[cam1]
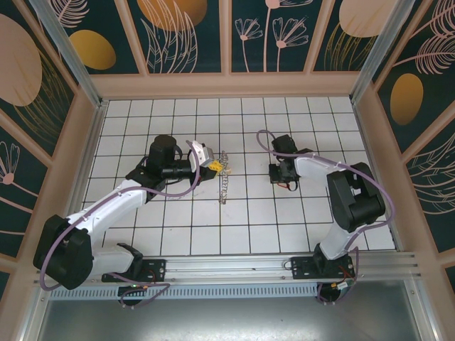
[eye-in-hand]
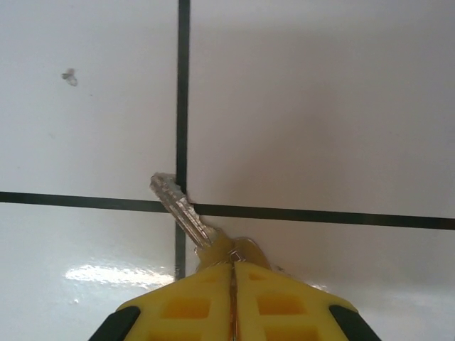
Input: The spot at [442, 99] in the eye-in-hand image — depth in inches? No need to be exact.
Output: 3
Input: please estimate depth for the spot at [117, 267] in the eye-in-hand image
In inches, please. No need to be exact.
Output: 4
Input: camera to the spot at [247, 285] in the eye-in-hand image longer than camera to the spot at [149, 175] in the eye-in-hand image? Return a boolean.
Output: false
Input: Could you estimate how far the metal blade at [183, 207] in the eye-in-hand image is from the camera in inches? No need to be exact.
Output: 4
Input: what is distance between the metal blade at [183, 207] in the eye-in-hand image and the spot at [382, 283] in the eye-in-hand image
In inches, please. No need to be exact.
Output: 3
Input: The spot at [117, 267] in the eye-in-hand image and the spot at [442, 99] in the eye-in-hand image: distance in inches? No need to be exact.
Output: 5
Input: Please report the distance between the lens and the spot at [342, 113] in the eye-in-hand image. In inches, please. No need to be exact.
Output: 3
